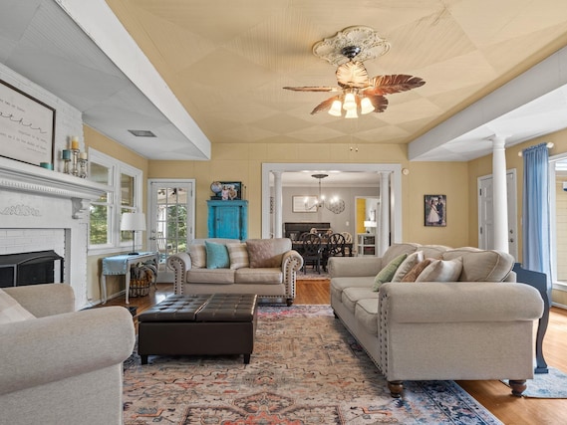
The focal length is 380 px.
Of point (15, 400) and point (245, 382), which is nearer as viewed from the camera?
point (15, 400)

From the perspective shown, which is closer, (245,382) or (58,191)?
(245,382)

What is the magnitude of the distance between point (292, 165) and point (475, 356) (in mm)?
5115

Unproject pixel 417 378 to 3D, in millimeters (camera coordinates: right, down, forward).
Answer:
(782, 974, 2212)

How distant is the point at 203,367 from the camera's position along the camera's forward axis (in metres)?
2.76

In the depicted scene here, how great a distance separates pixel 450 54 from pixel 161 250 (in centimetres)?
565

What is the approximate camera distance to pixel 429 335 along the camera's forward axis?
7.29 feet

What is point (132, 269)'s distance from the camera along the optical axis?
5.49 meters

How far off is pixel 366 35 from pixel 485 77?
1622mm

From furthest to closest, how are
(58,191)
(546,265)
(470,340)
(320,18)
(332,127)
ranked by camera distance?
(332,127) → (546,265) → (58,191) → (320,18) → (470,340)

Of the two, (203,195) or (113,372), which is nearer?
(113,372)

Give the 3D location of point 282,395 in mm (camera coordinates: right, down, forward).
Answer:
(-6, 1102, 2277)

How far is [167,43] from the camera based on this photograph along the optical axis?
127 inches

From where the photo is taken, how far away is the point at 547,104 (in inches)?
147

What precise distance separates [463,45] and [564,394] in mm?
2696

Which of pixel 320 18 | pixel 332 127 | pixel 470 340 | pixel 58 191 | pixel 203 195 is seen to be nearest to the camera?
pixel 470 340

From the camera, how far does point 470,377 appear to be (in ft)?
7.31

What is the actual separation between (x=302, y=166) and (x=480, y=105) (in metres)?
3.19

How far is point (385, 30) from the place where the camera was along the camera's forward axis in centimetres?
299

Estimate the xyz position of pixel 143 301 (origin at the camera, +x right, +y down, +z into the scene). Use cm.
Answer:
(-190, 121, 519)

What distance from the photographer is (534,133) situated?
4.90 m

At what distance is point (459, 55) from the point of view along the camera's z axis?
3390 mm

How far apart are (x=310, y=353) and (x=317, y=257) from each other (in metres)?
5.16
